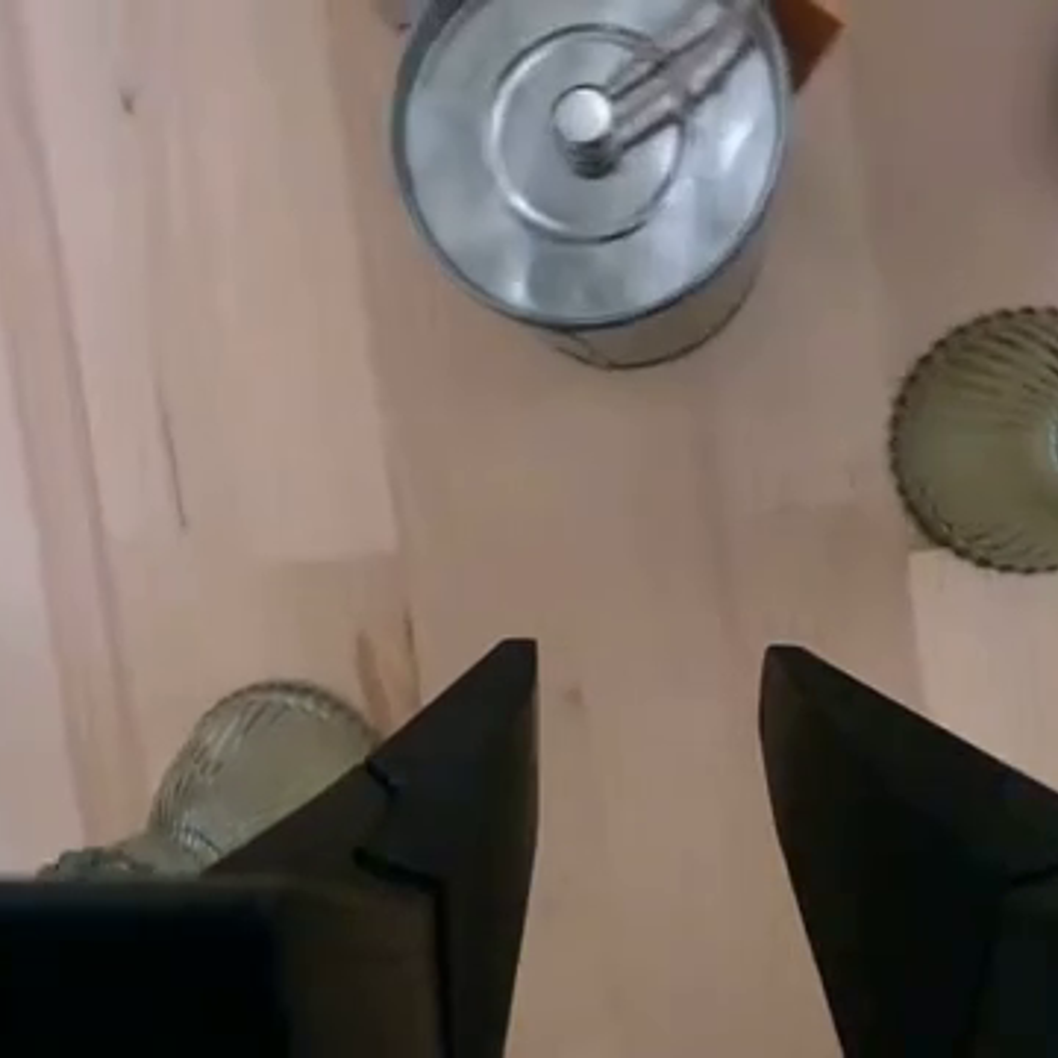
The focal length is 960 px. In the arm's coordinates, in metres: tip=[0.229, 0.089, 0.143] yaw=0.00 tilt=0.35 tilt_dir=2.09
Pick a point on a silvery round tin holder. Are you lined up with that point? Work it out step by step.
Silvery round tin holder: at (583, 148)
Spot straight below the gripper: (711, 560)
Error right in the picture ≈ -0.020 m
Error up in the picture ≈ 0.084 m
Picture right, in the arm's axes = (cos(yaw), sin(yaw)) = (cos(0.00), sin(0.00)) = (1.000, 0.000)
Picture up, in the arm's axes = (-sin(yaw), cos(yaw)) = (0.000, 1.000)
Move = error right × picture right + error up × picture up = -0.020 × (1.000, 0.000) + 0.084 × (0.000, 1.000) = (-0.020, 0.084) m
Goal = tip + move = (0.229, 0.089) + (-0.020, 0.084) = (0.209, 0.173) m
Length of the move = √((-0.020)² + 0.084²) = 0.086 m
Lined up (within 0.02 m)? 0.086 ≥ 0.02, so no
